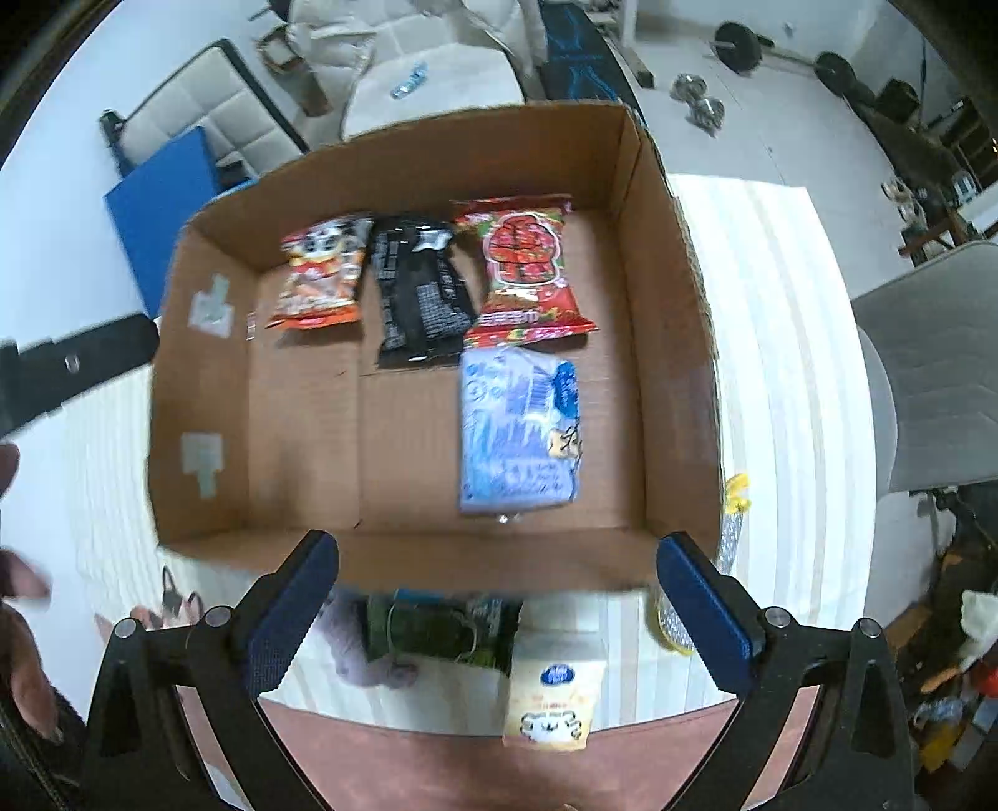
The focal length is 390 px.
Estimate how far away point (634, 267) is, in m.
0.226
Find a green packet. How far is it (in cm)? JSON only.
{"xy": [476, 629], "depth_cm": 23.3}
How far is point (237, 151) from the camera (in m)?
0.559
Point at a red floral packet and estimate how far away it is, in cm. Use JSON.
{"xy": [528, 305], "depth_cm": 23.5}
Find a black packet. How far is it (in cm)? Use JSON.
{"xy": [428, 314], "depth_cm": 25.7}
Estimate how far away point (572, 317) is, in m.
0.238
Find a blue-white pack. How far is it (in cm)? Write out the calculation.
Pixel: (521, 446)
Opposite edges: (520, 509), (521, 348)
Span in the image = √((521 − 520)² + (509 − 348)²) = 161 px
Actual span ≈ 9.6 cm
Depth = focal length × actual span / span in the image = 390 × 9.6 / 161 = 23.3 cm
